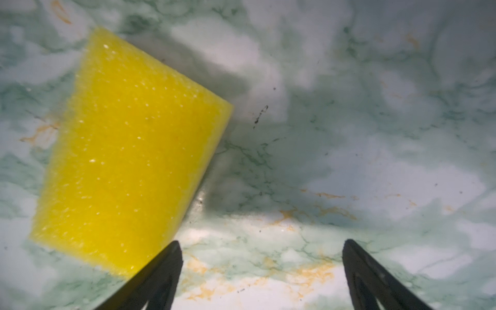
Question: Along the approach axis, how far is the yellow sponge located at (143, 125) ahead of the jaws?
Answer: Approx. 2.1 cm

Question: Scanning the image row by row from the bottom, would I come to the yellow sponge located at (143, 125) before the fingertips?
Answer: No

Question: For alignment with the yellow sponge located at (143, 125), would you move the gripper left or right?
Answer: Left

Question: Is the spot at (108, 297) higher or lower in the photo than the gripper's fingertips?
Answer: Lower

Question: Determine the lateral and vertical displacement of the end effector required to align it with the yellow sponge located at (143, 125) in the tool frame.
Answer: Left 5.7 cm, up 5.9 cm

